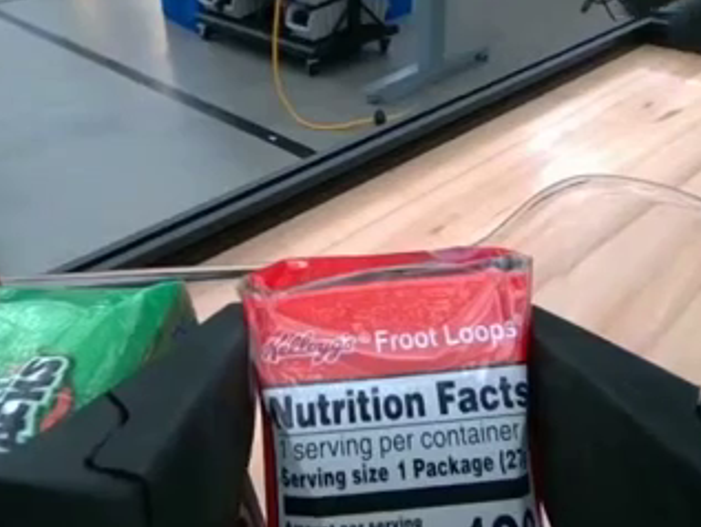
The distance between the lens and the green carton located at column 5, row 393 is 9.5 cm.
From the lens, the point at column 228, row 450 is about 8.8 cm away.
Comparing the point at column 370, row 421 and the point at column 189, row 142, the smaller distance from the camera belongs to the point at column 370, row 421.
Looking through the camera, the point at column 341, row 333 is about 9.7 cm away.
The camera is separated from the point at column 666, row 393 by 7.7 cm.
